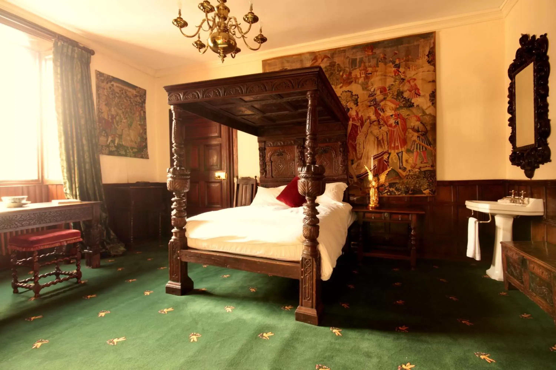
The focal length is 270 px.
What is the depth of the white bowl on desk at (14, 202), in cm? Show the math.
Endpoints: (2, 202), (30, 201)
Physical span ≈ 32.0 cm
Span in pixels = √((30 − 2)² + (202 − 201)²) = 28 px
Depth = focal length × physical span ÷ span in pixels = 270 × 32.0 ÷ 28 = 308.6 cm
